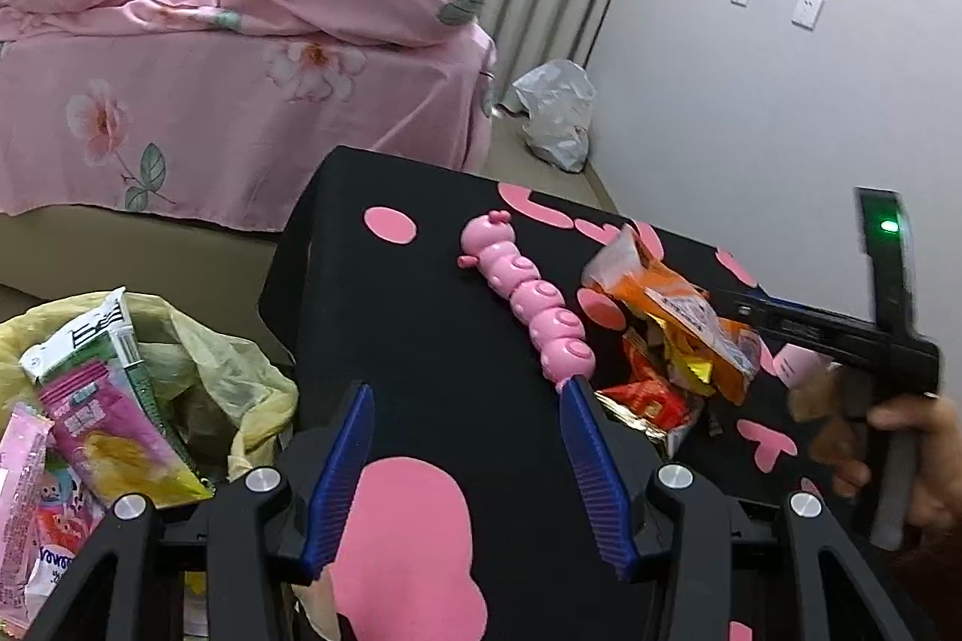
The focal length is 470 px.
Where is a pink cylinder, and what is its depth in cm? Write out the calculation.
Position in the image: (534, 296)
Edge pixels: (512, 310), (555, 287)
Apparent size = sqrt((555 - 512)^2 + (310 - 287)^2) = 49 px
True size ≈ 3.0 cm
Distance from the camera = focal length * true size / apparent size = 470 * 3.0 / 49 = 28.8 cm
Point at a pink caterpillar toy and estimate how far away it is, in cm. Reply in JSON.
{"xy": [488, 238], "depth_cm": 30.8}
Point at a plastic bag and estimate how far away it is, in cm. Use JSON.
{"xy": [554, 92], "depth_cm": 170.1}
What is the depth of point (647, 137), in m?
1.466
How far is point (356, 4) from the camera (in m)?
0.402
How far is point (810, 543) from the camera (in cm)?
5.1
